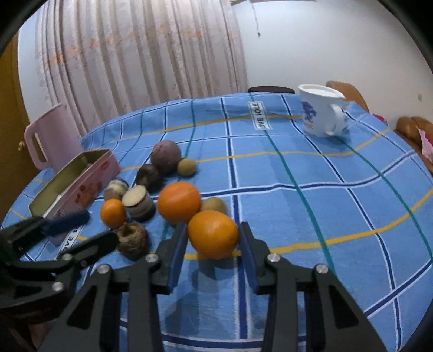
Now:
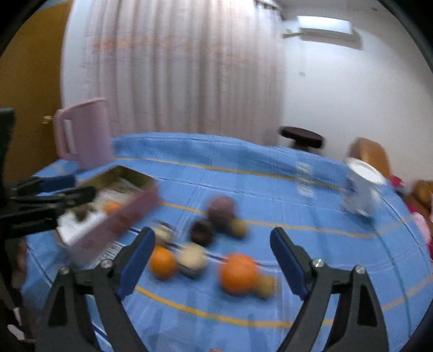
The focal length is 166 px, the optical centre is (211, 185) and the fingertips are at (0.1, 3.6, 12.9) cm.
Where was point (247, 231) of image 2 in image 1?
[198, 169]
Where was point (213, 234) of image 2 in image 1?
[164, 179]
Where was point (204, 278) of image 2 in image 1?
[154, 217]
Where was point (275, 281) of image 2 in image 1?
[223, 202]
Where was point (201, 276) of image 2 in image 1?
[152, 216]
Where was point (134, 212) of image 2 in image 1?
[98, 182]
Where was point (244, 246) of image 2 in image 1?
[194, 181]
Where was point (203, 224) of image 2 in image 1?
[148, 169]
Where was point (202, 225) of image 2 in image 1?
[146, 170]
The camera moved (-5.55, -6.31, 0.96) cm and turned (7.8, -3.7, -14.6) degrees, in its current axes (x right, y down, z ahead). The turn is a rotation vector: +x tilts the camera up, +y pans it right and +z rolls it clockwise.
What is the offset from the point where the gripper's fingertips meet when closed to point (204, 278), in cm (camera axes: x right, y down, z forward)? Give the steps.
In image 1: (154, 217)
Lens distortion: too large to triangulate
Estimated depth ≈ 17.3 cm
Right of the camera ≈ -0.8 cm
Down from the camera ≈ 10.9 cm
From the fingertips = (right, down, depth) − fingertips = (-0.8, 10.9, 17.3) − (0.1, 3.6, 12.9) = (-0.9, 7.3, 4.4) cm
Between the fingers? no
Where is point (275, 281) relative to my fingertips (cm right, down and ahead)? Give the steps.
In image 1: (223, 202)
Lens distortion: too large to triangulate
Estimated depth ≈ 14.8 cm
Right of the camera ≈ 6.9 cm
Down from the camera ≈ 10.3 cm
From the fingertips = (right, down, depth) − fingertips = (6.9, 10.3, 14.8) − (0.1, 3.6, 12.9) = (6.8, 6.7, 1.9) cm
Between the fingers? no
